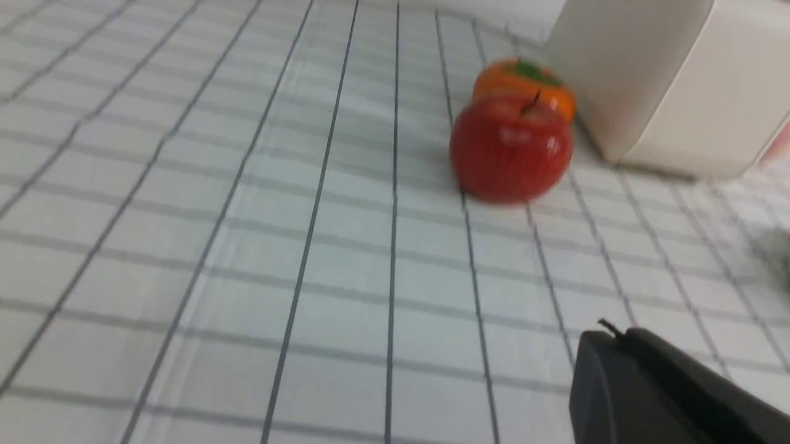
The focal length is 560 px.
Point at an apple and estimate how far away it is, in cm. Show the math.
Position in the image: (511, 140)
Opposite edges: (449, 148), (571, 148)
Size in pixels = 571 − 449 = 122 px
Actual size ≈ 7.8 cm
Depth = focal length × actual size ÷ size in pixels = 560 × 7.8 ÷ 122 = 35.8 cm
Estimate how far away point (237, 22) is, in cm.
52.8
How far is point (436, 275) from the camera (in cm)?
32.0
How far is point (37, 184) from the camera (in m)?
0.284
